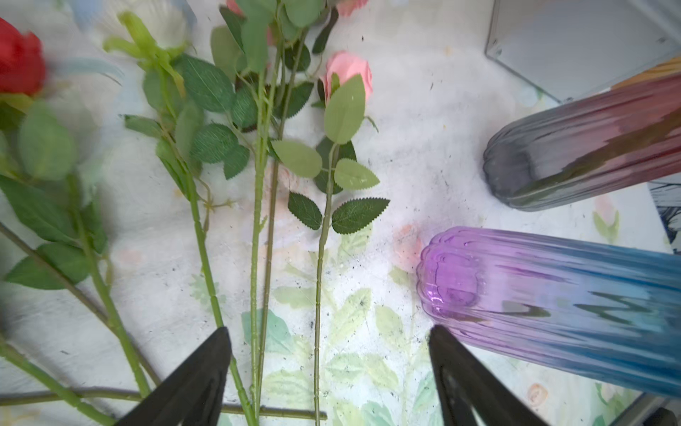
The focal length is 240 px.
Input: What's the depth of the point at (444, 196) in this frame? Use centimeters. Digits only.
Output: 28.4
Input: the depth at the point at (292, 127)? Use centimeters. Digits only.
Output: 25.2
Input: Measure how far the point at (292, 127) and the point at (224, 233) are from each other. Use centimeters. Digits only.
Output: 12.0
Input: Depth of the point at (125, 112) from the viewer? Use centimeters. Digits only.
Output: 21.1
